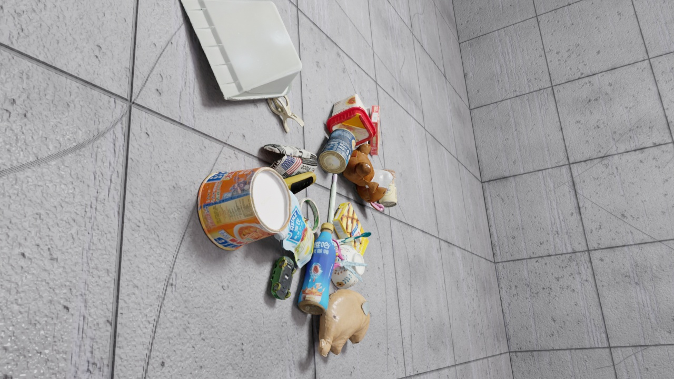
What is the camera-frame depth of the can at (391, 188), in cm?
155.0
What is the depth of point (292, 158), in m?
1.055
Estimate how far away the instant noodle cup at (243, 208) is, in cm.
88.2
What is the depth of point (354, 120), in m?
1.308
